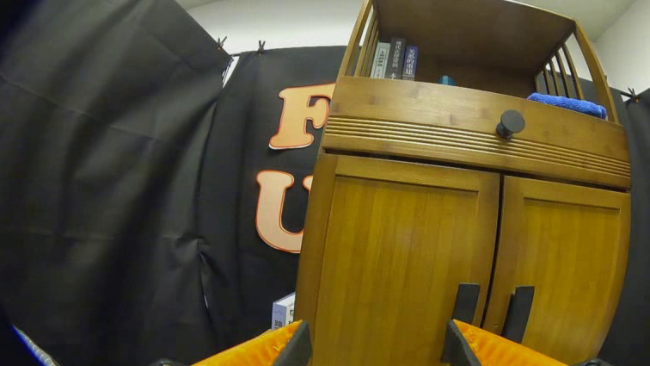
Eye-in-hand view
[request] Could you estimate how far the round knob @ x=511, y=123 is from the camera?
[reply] 12.2 inches
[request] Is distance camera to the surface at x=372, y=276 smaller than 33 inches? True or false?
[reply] True
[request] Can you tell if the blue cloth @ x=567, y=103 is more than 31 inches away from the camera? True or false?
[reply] False
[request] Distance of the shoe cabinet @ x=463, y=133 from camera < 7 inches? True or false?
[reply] False
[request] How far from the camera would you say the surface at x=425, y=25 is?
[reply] 25.2 inches
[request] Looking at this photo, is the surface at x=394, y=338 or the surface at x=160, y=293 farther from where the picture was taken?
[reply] The surface at x=160, y=293
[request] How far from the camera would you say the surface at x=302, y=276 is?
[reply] 14.9 inches
